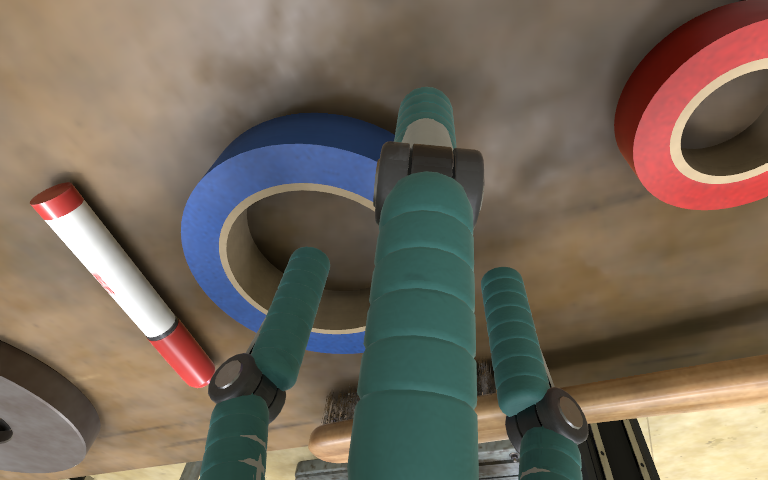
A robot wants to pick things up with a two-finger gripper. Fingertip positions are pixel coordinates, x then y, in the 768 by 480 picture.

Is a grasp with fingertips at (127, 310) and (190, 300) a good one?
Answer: Yes

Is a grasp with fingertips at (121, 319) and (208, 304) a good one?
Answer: Yes

